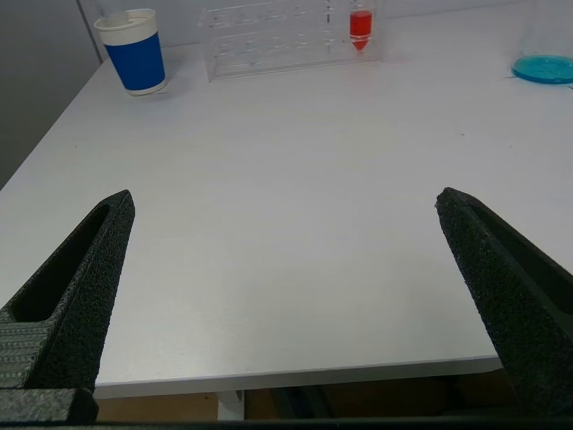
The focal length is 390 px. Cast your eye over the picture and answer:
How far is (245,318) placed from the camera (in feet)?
0.80

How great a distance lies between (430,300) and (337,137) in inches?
7.58

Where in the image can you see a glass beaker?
[551, 62]

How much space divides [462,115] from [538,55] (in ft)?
0.39

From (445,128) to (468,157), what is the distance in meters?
0.05

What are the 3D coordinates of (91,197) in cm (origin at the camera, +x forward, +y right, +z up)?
(34.8, -18.3, 1.6)

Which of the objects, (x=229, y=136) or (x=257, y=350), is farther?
(x=229, y=136)

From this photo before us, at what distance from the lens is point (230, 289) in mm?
260

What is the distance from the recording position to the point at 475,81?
43.6cm

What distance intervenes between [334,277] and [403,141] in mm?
170

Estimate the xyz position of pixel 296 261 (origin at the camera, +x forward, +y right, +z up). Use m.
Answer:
(0.273, 0.007, -0.033)

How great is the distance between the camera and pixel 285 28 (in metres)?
0.56

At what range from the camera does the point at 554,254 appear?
0.854 feet

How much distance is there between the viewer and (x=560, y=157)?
1.077 ft

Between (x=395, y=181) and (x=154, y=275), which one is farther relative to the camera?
(x=395, y=181)

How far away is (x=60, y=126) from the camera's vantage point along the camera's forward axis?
18.05 inches

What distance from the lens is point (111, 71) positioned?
56.9cm
